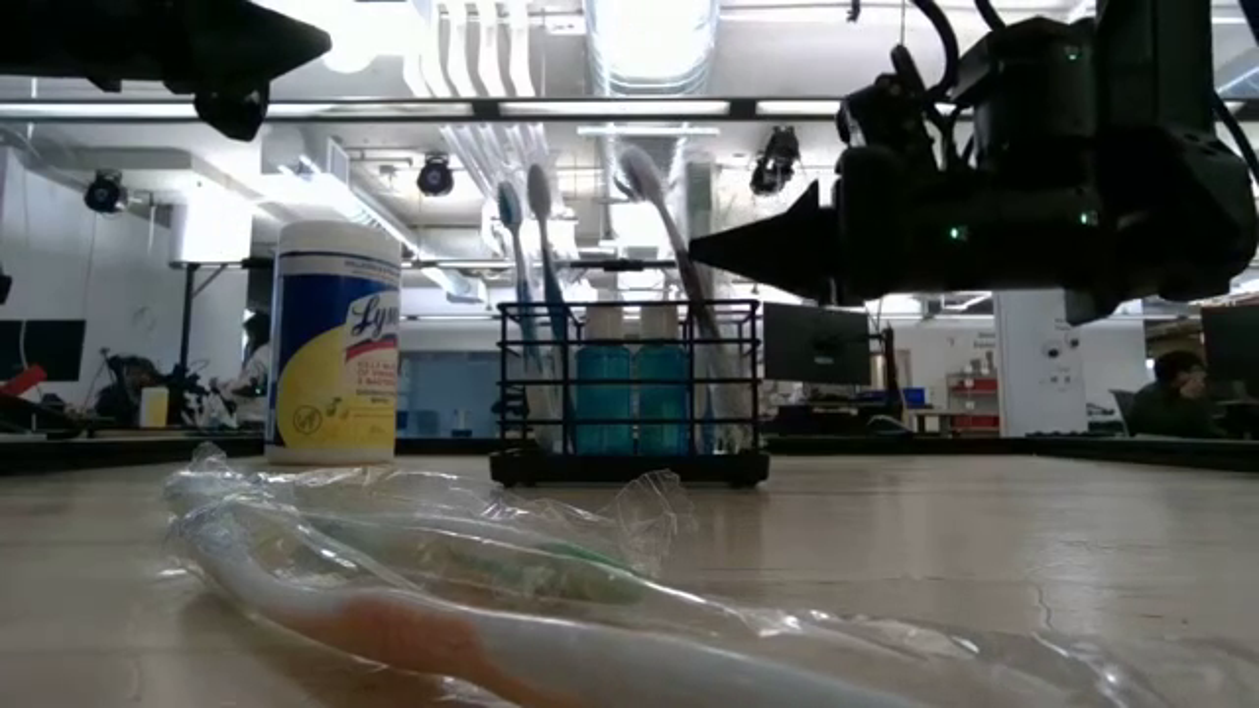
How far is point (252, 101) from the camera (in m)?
0.48
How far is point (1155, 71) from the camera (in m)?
0.33
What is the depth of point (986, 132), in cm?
33.6
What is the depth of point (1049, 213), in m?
0.31
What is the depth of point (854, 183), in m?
0.26
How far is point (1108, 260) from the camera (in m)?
0.31
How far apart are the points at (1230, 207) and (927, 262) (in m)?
0.13
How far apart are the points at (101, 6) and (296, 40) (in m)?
0.10
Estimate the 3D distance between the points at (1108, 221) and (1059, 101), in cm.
6.3
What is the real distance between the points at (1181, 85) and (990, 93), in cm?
9.9
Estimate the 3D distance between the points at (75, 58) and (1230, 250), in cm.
62.9
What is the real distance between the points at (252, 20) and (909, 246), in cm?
40.5
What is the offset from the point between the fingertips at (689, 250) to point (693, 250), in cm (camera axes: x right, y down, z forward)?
0.2, 0.1, -0.6
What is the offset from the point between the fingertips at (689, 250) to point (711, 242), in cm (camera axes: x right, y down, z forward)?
1.1, -0.3, -1.1
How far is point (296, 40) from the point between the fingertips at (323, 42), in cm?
1.7
